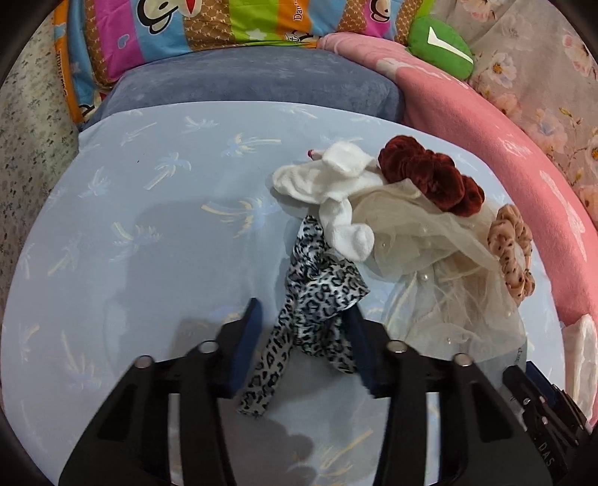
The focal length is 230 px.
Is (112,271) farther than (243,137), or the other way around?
(243,137)

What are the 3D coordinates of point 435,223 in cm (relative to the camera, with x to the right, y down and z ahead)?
(7.4, -1.2, 11.3)

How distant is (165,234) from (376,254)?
0.14 m

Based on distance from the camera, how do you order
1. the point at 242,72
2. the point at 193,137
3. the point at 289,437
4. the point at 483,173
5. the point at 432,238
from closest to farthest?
the point at 289,437 < the point at 432,238 < the point at 193,137 < the point at 483,173 < the point at 242,72

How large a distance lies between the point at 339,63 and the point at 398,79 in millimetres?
166

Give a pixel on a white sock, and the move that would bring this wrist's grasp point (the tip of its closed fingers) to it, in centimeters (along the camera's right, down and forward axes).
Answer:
(336, 194), offset (1.8, -6.2, -0.6)

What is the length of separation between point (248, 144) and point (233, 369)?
194mm

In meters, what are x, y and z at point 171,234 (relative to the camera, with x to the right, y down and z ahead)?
(-0.092, -0.007, 0.141)

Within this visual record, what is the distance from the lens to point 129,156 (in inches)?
7.12

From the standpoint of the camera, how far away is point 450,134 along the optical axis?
0.39 meters

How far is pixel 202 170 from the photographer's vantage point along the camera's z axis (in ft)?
0.58

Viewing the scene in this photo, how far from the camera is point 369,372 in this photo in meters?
0.07

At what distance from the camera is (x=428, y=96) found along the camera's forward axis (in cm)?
40.2

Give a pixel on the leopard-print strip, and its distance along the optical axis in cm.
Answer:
[314, 299], 10.4 cm

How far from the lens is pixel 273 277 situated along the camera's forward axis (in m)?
0.14

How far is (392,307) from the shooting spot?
0.443 ft

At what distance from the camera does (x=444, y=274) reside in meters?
0.15

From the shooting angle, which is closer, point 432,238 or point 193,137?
point 432,238

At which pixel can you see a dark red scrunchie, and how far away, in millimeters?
(430, 180), 116 millimeters

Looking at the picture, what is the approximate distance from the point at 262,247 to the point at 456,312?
0.15m
